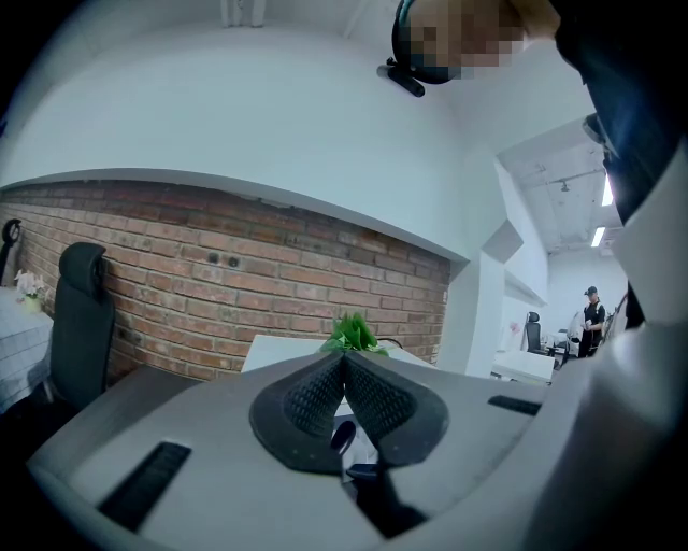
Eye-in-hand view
Query: Which has the larger distance to the camera, the point at column 341, row 165 or the point at column 447, row 257?
Result: the point at column 447, row 257
Query: Distance between the point at column 447, row 257 and the point at column 200, row 333 please
[cm]
Result: roughly 111.3 cm
Query: What is the range offset of the point at column 441, row 304 behind the point at column 221, row 191? [cm]
Result: roughly 37.3 cm
